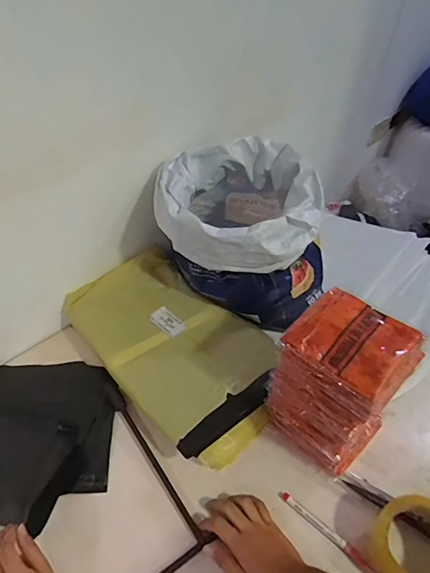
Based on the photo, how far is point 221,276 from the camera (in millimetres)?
727

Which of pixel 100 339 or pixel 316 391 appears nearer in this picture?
pixel 316 391

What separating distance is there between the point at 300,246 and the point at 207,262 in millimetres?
158

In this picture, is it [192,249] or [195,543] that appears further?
[192,249]

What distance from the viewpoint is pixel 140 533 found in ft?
1.791

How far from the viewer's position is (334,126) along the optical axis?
1482 mm

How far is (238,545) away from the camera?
50.4cm

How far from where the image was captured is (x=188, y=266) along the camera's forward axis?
740 millimetres

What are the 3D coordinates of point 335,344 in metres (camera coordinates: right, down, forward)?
(0.148, 0.072, 0.504)

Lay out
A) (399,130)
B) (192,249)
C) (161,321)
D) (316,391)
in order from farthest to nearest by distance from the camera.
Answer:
(399,130) → (161,321) → (192,249) → (316,391)

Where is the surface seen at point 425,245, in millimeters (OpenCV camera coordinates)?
(506, -99, 994)

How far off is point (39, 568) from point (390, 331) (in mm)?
514

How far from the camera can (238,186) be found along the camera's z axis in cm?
86.2

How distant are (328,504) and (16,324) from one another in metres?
0.621

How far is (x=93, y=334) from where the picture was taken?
721mm

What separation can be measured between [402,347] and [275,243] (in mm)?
238

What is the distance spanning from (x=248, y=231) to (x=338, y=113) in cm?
106.5

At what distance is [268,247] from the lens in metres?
0.633

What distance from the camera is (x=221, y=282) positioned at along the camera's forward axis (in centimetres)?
73.7

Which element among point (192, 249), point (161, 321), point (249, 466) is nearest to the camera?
point (249, 466)

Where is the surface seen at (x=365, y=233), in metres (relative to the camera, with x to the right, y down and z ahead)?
(0.384, -0.136, 1.044)

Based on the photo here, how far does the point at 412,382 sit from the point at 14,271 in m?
0.760

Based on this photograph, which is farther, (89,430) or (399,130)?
(399,130)
